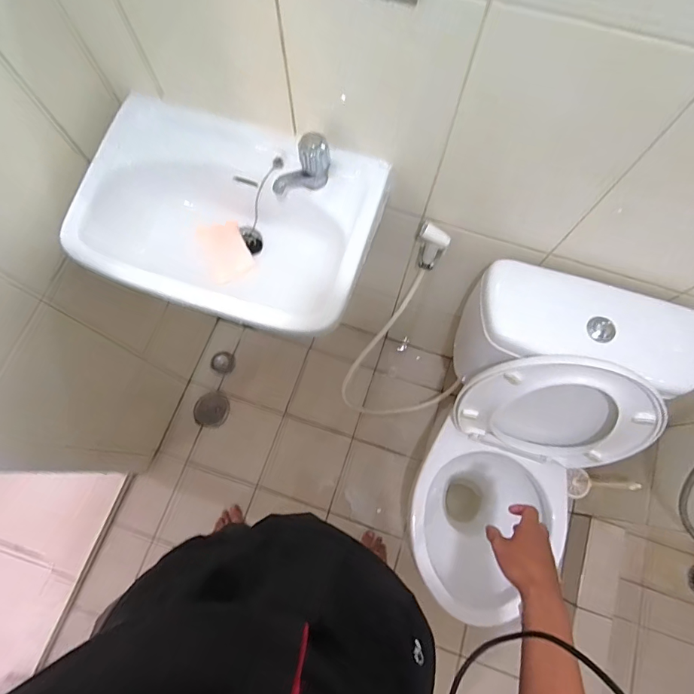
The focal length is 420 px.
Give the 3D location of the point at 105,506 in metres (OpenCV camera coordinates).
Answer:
(-0.753, 0.498, 1.317)

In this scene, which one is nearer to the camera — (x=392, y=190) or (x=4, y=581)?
(x=392, y=190)

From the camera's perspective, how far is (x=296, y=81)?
2.018ft

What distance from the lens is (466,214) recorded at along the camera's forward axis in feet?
2.52

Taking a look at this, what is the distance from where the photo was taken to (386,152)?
0.68m

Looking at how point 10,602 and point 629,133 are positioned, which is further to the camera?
point 10,602

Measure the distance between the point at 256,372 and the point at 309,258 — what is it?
0.71 meters

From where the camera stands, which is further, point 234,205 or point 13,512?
point 13,512

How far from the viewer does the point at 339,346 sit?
1474 millimetres

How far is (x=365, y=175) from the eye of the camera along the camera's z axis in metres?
0.69

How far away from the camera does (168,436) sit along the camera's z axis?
139.8 cm

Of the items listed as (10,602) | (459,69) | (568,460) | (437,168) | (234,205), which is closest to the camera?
(459,69)

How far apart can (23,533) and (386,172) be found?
1484 millimetres

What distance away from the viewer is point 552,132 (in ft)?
1.91

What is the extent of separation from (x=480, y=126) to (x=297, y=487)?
1153mm

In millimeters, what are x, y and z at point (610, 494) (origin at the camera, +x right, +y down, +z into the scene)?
(733, 410, 1179)

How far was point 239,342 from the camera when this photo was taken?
1.52m

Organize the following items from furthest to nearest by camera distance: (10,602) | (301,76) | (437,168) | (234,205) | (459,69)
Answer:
(10,602), (234,205), (437,168), (301,76), (459,69)

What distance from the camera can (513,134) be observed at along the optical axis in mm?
600

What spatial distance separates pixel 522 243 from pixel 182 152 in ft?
2.05

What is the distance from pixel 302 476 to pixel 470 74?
46.87 inches

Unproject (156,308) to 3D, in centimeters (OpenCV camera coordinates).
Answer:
(-50.2, -10.0, 111.7)

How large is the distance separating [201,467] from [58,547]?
0.47 metres
